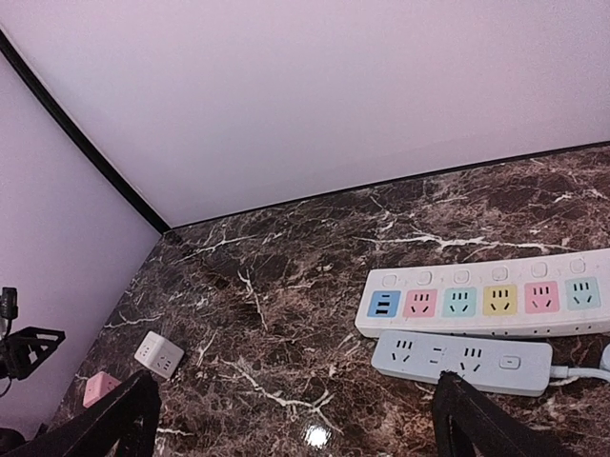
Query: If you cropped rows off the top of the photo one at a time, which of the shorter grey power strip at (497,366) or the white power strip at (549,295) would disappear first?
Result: The white power strip
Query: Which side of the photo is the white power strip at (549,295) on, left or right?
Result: Right
